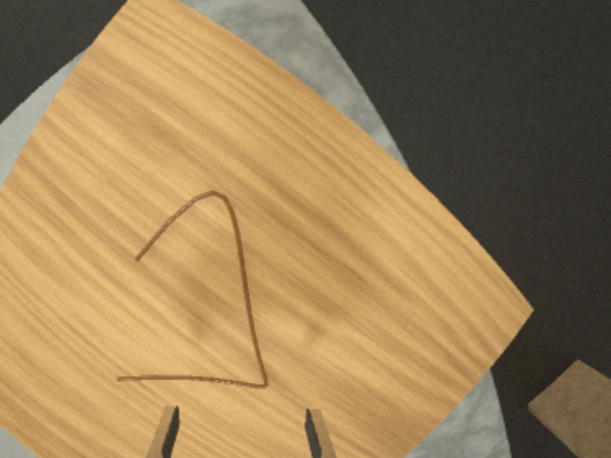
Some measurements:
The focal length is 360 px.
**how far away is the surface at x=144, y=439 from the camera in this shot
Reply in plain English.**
The camera is 8.9 in from the surface at x=144, y=439.

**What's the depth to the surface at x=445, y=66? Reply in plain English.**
The camera is 40.9 in from the surface at x=445, y=66.

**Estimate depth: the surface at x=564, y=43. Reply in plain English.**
About 43.2 in from the camera.

